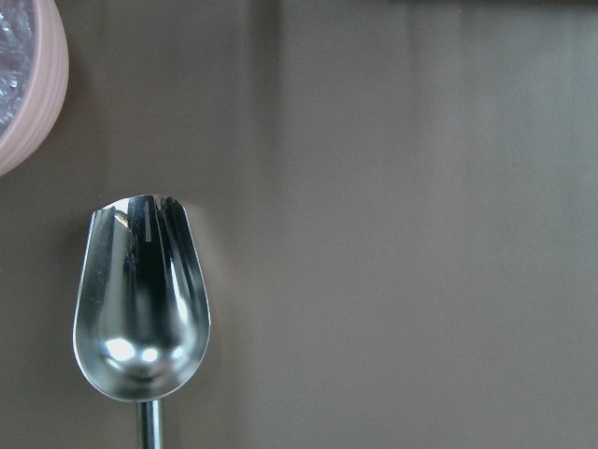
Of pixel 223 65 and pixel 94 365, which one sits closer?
pixel 94 365

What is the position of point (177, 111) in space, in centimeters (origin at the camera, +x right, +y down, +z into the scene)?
(-9.6, -8.7, 33.8)

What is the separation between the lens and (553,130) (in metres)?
0.341

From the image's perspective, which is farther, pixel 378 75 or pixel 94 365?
pixel 378 75

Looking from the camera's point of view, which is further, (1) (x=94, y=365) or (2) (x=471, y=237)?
(2) (x=471, y=237)

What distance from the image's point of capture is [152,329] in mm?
315

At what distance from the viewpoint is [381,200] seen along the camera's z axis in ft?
1.122

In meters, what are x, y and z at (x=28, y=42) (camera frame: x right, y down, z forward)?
(-0.177, -0.118, 0.281)

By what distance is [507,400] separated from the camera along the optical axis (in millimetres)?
347

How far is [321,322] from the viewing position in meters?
0.344

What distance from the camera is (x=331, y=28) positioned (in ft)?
1.108

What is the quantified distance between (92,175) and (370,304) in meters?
0.242

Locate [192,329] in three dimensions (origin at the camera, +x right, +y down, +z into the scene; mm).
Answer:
(-78, 78, 315)

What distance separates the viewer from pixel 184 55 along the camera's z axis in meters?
0.337

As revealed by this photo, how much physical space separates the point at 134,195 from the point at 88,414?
0.179 m

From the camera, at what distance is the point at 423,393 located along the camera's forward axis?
346 millimetres

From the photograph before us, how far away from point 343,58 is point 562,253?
9.20 inches

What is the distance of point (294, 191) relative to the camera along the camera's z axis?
34.1 centimetres

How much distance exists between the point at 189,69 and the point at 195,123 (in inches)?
1.67

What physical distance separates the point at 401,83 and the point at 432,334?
20.0 centimetres

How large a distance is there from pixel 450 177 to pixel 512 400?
0.187m
